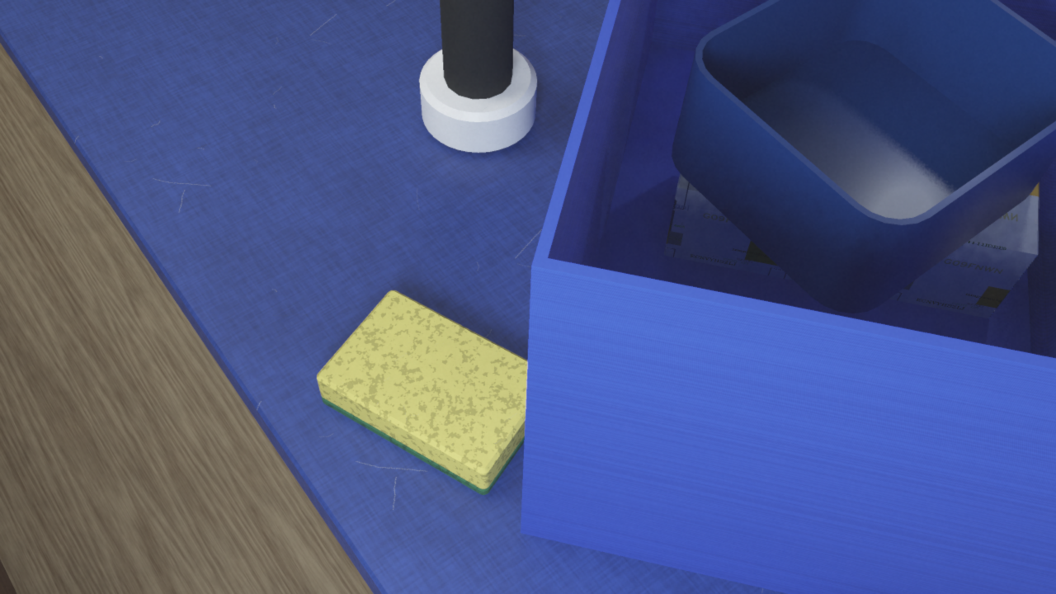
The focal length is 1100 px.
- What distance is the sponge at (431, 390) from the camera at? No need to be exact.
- 57 cm.
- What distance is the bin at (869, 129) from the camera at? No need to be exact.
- 60 cm.
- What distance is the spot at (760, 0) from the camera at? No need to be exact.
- 72 cm.
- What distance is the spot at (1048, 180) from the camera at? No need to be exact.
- 65 cm.
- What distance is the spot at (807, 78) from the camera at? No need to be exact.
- 62 cm.
